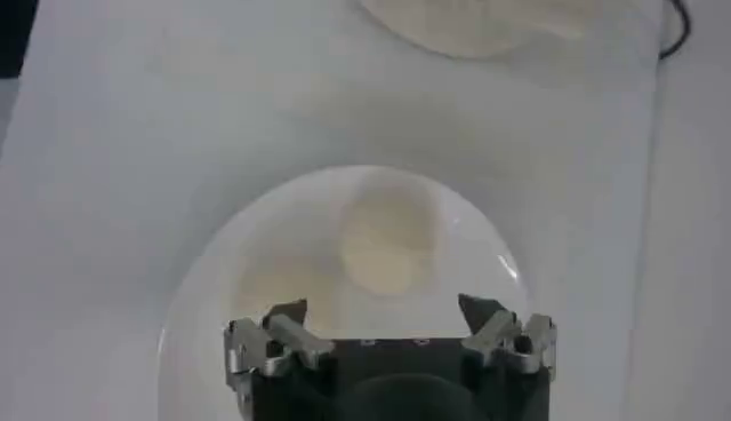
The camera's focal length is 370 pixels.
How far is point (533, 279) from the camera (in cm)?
36.9
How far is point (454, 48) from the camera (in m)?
0.343
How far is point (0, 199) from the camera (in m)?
0.244
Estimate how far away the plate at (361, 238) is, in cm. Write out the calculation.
Actual size ≈ 26.7 cm
Edges: (161, 336), (488, 219)
Size in pixels = √((488 - 161)² + (336 - 219)²) = 347 px
Distance from the camera = focal length × actual size / size in pixels = 370 × 26.7 / 347 = 28.5 cm
